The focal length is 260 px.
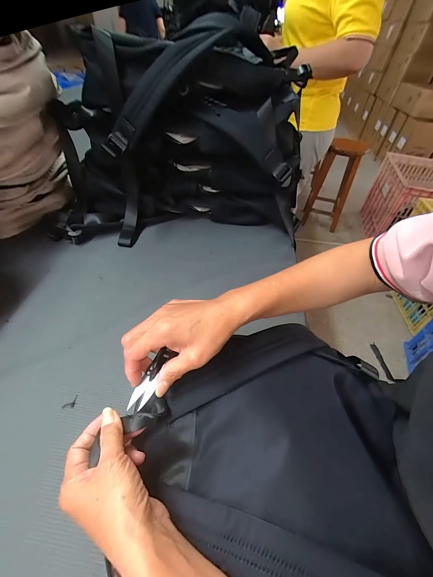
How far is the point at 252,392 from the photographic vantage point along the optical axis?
28.0 cm

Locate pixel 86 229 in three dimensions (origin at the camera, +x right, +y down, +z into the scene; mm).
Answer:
(-282, -129, 558)

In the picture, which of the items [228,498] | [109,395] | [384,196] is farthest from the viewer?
[384,196]

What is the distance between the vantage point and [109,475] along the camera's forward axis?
0.652 ft

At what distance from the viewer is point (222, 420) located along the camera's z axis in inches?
10.66

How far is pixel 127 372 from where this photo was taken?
9.65 inches

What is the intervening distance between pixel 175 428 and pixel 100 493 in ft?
0.299

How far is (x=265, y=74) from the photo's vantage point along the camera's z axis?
0.467m

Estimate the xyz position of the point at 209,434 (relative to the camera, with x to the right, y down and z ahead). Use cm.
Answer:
(-0.8, 15.4, 26.7)

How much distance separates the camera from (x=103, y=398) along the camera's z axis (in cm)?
33.0

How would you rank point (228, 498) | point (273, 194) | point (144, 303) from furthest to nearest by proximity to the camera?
point (273, 194) → point (144, 303) → point (228, 498)

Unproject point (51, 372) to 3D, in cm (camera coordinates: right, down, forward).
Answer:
(-22.7, 11.7, 35.1)

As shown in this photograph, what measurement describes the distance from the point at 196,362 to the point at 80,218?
0.505 meters

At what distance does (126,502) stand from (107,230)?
20.21 inches

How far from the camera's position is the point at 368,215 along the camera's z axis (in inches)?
82.29

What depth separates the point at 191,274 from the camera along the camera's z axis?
506 mm

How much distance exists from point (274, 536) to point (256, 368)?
0.139m

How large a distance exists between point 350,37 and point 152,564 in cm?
112.2

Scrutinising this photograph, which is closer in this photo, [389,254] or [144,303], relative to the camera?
[389,254]

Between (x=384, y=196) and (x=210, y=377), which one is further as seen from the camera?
(x=384, y=196)

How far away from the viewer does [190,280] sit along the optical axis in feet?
1.637

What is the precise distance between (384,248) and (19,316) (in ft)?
1.734
